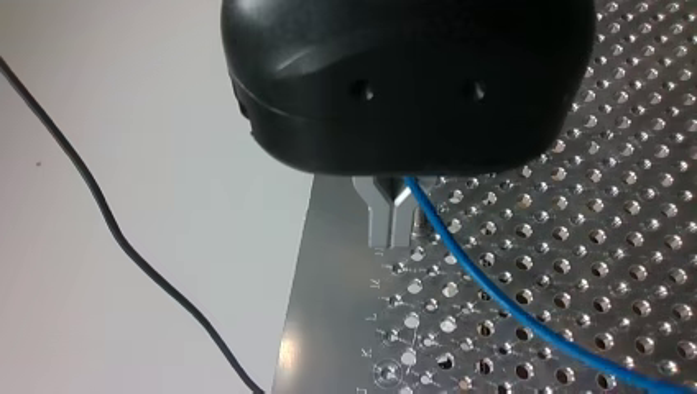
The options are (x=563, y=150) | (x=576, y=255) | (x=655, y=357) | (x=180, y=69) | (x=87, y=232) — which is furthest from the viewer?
(x=180, y=69)

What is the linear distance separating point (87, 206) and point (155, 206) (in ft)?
0.168

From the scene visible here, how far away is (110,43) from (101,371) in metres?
0.262

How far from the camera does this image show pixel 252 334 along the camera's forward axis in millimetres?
289

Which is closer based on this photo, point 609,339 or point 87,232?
point 609,339

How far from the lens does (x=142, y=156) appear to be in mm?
354

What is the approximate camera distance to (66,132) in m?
0.372

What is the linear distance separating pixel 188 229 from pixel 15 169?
0.494 ft

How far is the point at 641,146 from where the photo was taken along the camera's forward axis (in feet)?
1.006

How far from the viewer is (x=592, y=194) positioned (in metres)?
0.298

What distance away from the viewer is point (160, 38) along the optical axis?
403mm

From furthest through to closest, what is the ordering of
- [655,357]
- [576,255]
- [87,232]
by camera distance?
1. [87,232]
2. [576,255]
3. [655,357]

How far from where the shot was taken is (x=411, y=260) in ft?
0.967

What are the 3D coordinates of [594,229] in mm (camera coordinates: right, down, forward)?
(138, 9, 288)

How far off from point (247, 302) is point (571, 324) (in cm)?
18.2

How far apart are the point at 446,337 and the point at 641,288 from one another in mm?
109

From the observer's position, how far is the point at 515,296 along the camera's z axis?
0.278 metres

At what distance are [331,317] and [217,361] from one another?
2.73 inches

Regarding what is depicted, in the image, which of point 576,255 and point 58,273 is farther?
point 58,273

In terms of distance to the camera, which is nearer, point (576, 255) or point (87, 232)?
point (576, 255)

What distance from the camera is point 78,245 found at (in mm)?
332

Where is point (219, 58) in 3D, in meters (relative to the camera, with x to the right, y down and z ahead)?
(-0.104, -0.119, 0.386)

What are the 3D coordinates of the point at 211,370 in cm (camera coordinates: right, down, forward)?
(-8.1, 9.0, 28.4)
